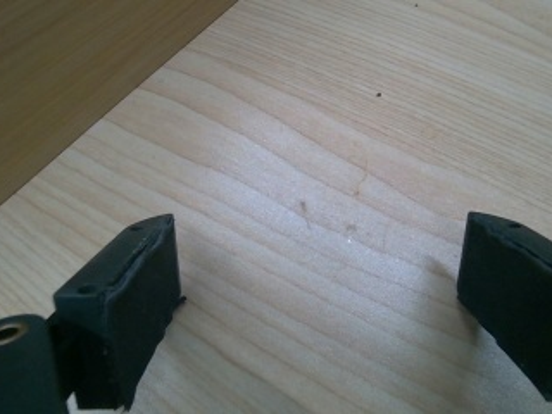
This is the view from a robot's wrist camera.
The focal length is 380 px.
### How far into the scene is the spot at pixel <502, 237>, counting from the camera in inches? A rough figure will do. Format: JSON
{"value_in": 3}

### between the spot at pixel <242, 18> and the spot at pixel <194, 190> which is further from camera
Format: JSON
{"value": "spot at pixel <242, 18>"}

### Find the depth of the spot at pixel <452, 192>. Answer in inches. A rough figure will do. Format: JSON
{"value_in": 5}

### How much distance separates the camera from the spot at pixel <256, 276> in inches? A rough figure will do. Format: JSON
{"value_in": 4}

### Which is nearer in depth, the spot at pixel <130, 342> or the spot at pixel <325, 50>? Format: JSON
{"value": "spot at pixel <130, 342>"}

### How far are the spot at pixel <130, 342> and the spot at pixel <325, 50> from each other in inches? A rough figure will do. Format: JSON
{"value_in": 5}

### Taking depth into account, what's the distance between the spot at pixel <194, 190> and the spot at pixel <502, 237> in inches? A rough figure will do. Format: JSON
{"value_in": 3}

